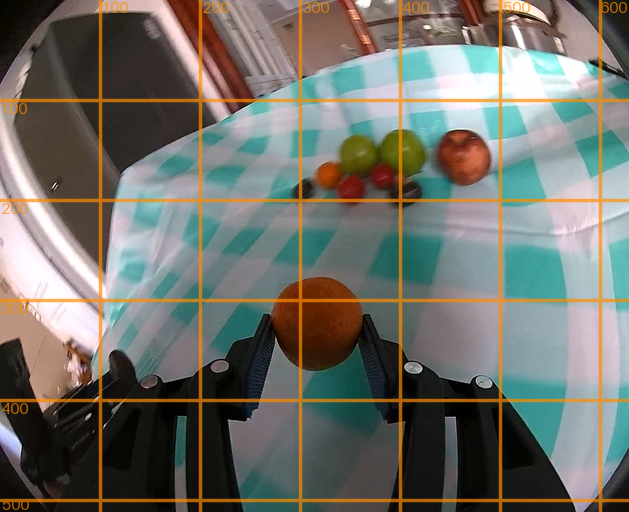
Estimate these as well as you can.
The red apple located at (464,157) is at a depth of 7.8 inches.
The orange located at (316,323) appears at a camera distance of 3.9 inches.
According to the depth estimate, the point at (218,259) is 12.8 inches from the camera.
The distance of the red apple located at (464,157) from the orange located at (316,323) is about 8.8 inches.
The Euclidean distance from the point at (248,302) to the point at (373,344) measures 6.7 inches.
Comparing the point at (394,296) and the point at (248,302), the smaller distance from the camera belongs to the point at (394,296).
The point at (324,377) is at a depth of 6.0 inches.
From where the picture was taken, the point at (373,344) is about 3.6 inches away.
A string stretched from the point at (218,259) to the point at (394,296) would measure 9.8 inches.
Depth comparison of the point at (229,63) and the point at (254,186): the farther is the point at (229,63).
